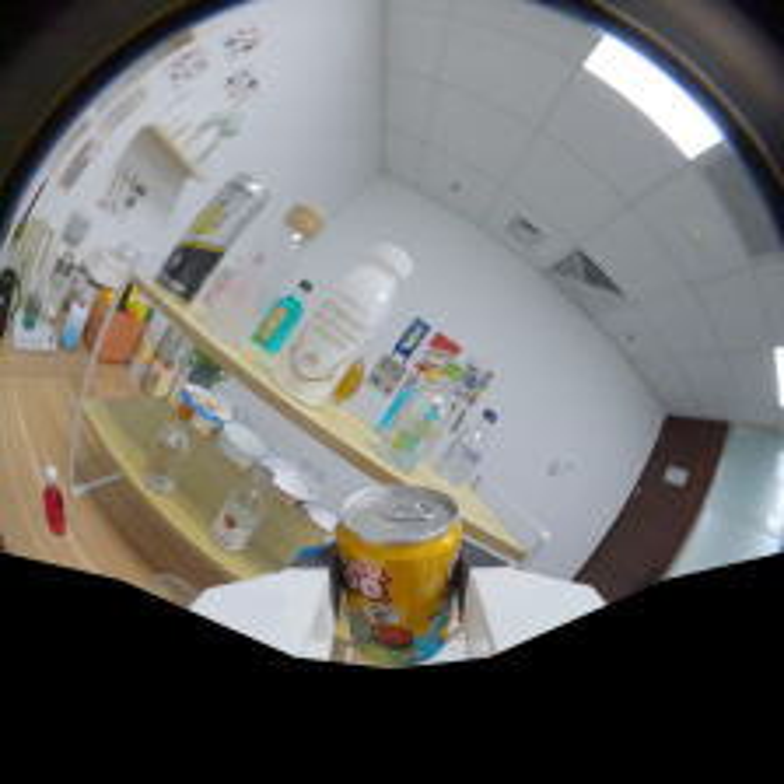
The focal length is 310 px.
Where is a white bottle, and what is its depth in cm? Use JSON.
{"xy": [316, 358], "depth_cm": 22.6}
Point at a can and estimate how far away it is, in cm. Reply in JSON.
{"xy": [397, 544], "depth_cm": 8.5}
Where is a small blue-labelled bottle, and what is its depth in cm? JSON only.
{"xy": [281, 320], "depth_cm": 34.0}
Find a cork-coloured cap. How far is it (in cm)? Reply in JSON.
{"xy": [309, 222], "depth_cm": 23.7}
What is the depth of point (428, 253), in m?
2.058
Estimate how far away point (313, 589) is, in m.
0.078
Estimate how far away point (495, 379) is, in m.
2.088
